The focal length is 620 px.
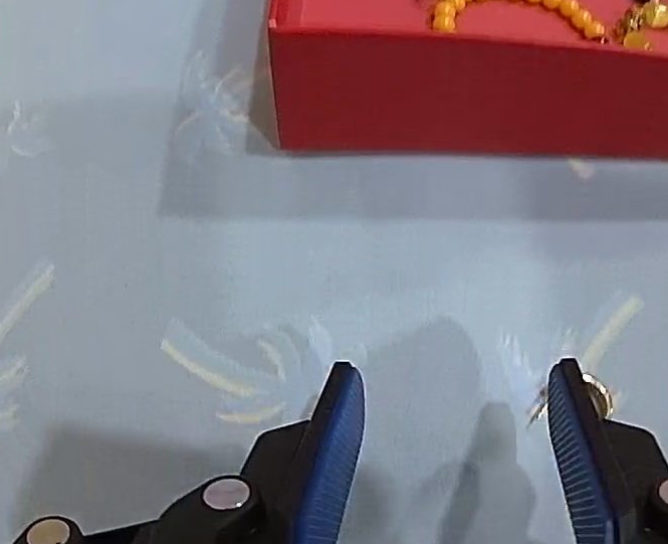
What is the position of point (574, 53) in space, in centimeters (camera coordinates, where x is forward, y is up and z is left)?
(13.4, 5.3, -5.7)

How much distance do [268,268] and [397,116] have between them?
0.053 meters

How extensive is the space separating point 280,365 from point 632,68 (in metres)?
0.116

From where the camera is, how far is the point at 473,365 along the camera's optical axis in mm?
152

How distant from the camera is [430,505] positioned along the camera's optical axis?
0.452ft

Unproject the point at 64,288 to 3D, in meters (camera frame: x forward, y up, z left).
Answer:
(0.160, -0.006, 0.075)

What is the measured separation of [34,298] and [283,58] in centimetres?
9.4

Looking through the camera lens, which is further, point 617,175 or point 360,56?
point 617,175

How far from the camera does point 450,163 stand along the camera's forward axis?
177 mm

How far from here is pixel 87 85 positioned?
0.624ft

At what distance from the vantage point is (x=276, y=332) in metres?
0.156

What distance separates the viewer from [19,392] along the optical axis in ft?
0.485

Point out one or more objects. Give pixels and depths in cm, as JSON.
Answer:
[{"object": "red tray", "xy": [552, 125], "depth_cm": 16.2}]

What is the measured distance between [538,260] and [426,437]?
0.192 ft

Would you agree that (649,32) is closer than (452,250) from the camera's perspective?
No

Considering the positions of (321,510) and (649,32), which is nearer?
(321,510)

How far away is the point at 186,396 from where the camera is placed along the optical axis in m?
0.149

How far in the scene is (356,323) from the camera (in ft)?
0.515
